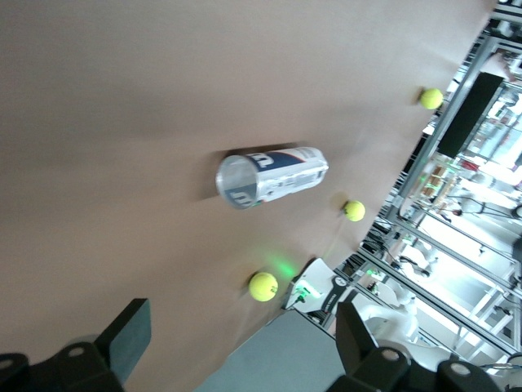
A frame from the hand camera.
width of the can located at (271, 175) (mm)? Number only.
Answer: 70
I'd like the distance from the camera to the can located at (271, 175). I need it in mm. Number only.
Answer: 436
